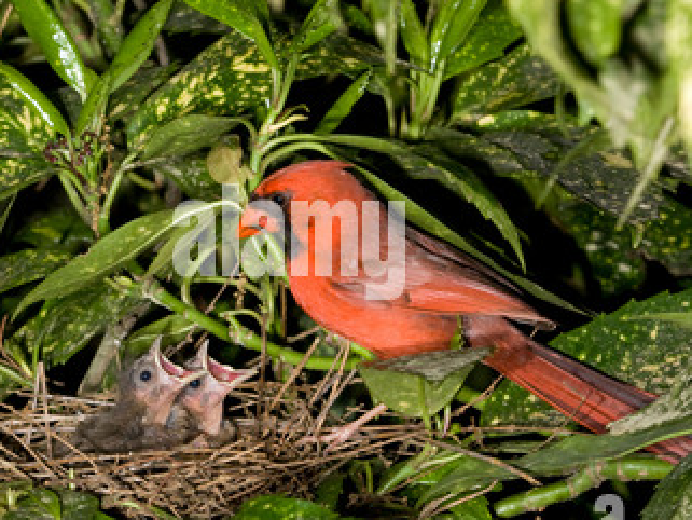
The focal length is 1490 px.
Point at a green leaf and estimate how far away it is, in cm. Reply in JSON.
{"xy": [568, 456], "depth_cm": 49.6}
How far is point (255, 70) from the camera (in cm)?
55.7
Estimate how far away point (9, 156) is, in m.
0.567
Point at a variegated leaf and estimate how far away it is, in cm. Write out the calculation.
Position in the image: (238, 80)
Edges: (132, 117), (376, 48)
Size in pixels = √((376 - 132)² + (117 - 48)²) = 254 px
True size ≈ 9.5 cm
Depth = focal length × true size / size in pixels = 1490 × 9.5 / 254 = 55.7 cm
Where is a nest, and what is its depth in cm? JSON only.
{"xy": [158, 473], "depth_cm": 59.5}
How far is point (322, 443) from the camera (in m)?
0.589
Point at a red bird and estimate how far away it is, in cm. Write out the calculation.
Position in the image: (417, 294)
Edges: (253, 195), (688, 449)
Size in pixels = √((688 - 253)² + (449 - 195)²) = 504 px
True size ≈ 20.2 cm
Depth = focal length × true size / size in pixels = 1490 × 20.2 / 504 = 59.7 cm
